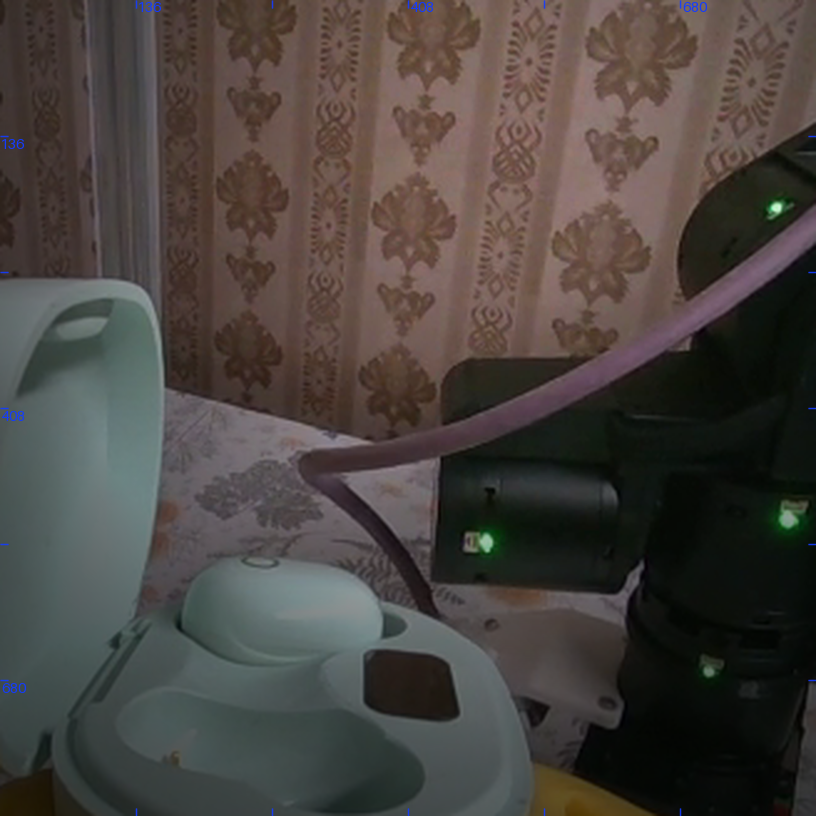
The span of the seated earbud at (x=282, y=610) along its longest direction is 0.020 meters.
